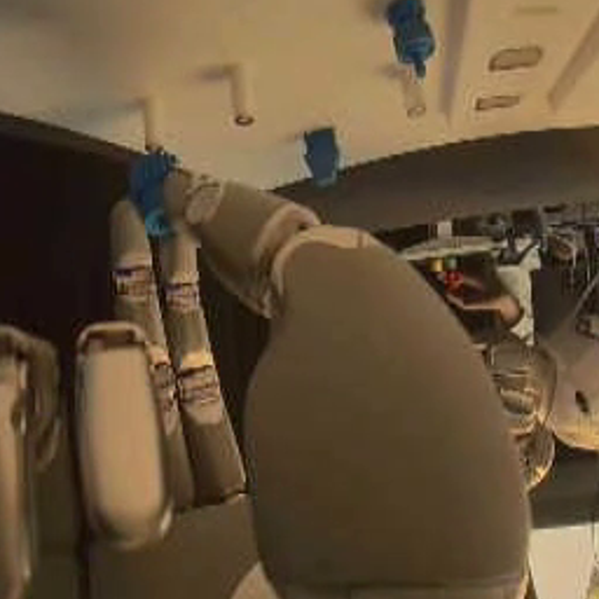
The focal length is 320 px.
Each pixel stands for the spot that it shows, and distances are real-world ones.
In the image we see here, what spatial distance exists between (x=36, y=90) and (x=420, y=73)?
0.457ft

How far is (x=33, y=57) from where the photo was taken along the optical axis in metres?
0.069

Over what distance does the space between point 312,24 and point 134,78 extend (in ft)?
0.226

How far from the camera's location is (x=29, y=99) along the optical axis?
8.4cm

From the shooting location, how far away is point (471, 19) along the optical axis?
0.087m

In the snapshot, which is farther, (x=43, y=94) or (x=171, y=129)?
(x=171, y=129)

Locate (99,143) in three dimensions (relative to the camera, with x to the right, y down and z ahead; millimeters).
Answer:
(-101, -67, 135)

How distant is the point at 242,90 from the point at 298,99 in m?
0.040

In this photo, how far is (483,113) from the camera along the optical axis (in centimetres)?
15.8

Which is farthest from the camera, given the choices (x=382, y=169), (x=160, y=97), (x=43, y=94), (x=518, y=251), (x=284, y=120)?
(x=518, y=251)

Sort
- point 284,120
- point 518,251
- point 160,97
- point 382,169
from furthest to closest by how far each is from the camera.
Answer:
point 518,251
point 382,169
point 284,120
point 160,97

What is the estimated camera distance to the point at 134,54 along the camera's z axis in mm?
89

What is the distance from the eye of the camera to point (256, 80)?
12.4 cm

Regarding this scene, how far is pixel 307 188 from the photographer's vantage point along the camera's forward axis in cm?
29.5

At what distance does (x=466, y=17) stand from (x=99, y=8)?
117 mm

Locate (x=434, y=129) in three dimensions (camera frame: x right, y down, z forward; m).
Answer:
(0.091, -0.089, 0.192)

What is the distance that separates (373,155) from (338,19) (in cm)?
14.2

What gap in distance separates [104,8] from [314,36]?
0.072 meters

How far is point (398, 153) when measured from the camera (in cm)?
23.3

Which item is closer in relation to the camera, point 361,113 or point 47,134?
point 47,134

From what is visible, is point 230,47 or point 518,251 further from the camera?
point 518,251

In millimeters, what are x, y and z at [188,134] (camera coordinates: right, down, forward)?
(-58, -72, 155)

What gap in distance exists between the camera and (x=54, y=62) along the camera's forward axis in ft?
0.248
